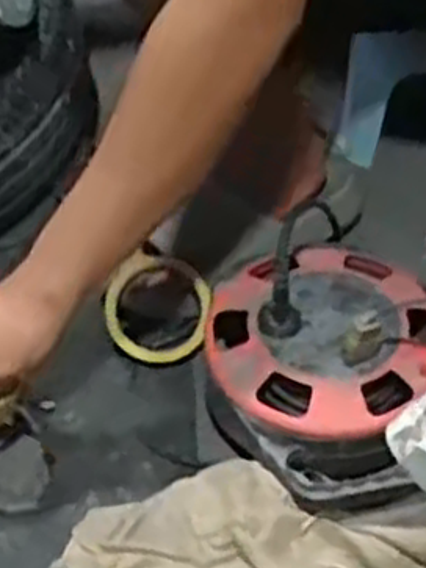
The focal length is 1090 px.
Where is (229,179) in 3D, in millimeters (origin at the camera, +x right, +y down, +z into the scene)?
(17, -103, 1109)

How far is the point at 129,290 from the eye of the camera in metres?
1.032

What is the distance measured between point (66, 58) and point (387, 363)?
51.6cm

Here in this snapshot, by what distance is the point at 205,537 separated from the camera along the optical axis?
832 millimetres

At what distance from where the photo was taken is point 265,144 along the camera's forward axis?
111.9 cm

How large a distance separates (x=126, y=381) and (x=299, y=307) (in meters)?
0.186

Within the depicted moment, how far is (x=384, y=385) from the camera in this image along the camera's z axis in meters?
0.872

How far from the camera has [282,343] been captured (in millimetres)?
883

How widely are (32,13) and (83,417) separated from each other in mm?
425

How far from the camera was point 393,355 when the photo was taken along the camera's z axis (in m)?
0.898

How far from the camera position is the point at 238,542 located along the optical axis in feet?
2.678

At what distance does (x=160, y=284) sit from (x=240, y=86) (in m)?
0.318

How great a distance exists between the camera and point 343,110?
117.1cm

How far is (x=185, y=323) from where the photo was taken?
102.3cm

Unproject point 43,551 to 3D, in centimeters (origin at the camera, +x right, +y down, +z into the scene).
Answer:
(-13.8, 21.6, 88.1)

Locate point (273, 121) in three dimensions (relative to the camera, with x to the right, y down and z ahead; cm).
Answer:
(6.3, -16.4, 114.2)

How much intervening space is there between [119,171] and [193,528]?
0.276 meters

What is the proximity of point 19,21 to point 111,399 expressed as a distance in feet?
1.284
